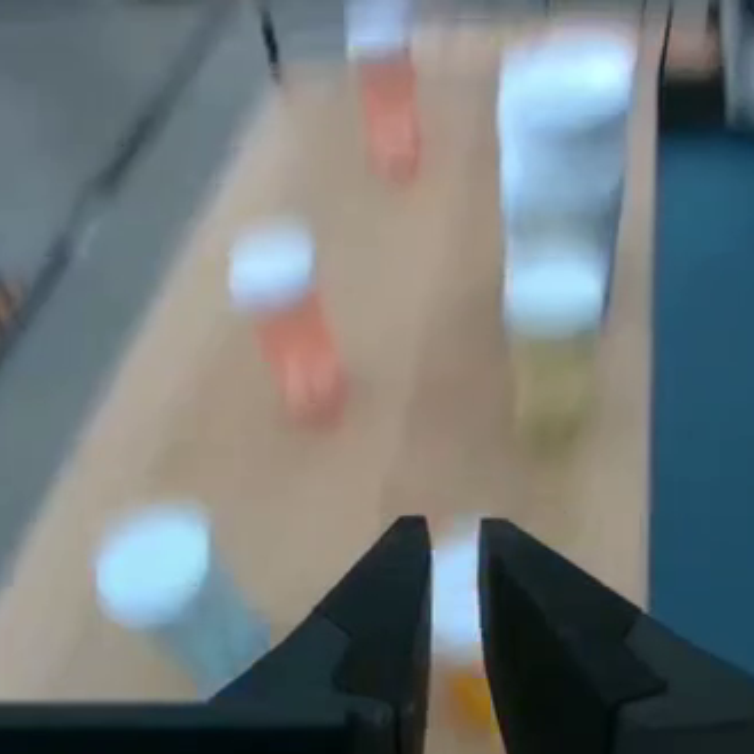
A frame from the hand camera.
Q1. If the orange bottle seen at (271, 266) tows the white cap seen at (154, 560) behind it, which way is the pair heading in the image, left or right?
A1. right

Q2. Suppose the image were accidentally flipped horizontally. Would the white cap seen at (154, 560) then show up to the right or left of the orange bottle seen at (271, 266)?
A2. right

